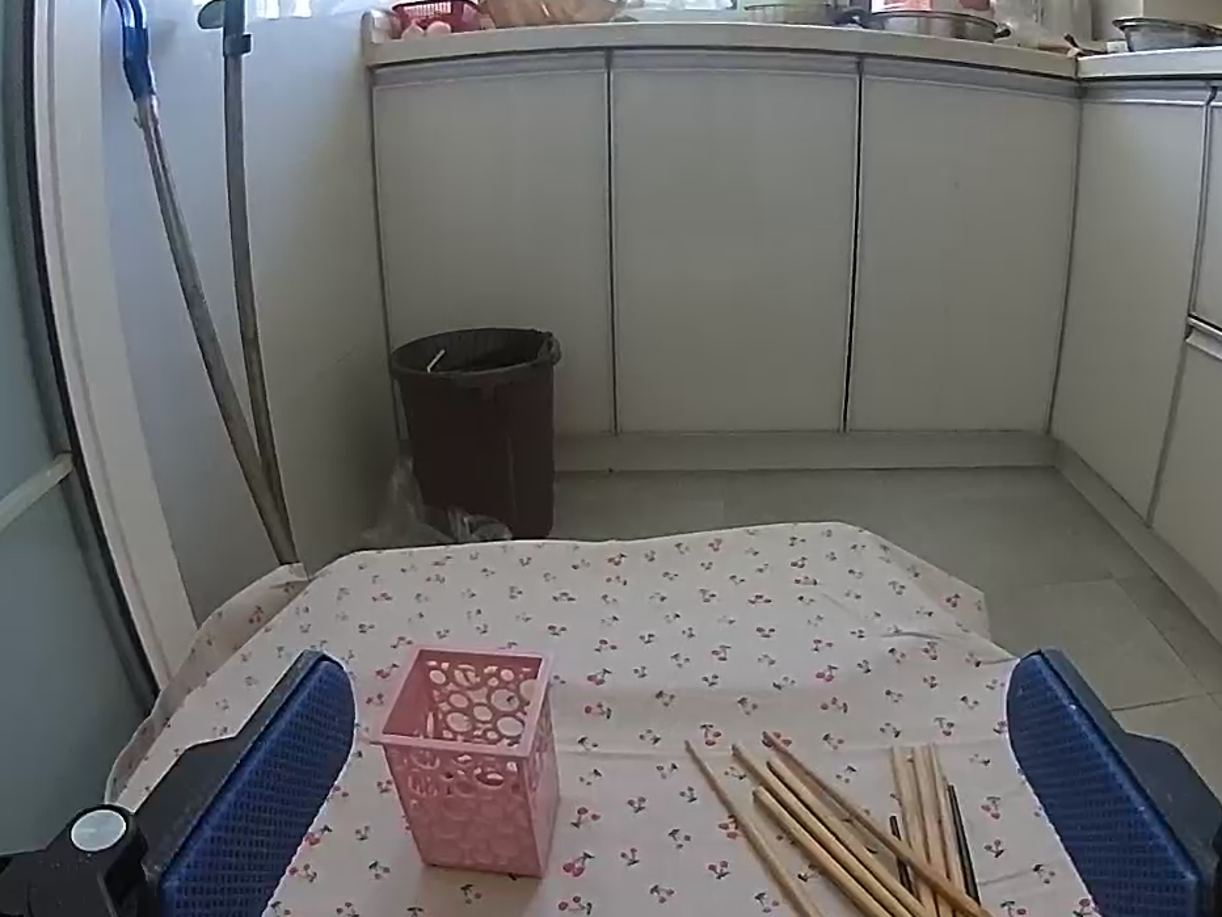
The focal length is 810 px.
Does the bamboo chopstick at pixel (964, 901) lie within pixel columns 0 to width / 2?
No.
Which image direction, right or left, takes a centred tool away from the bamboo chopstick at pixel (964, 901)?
Left.
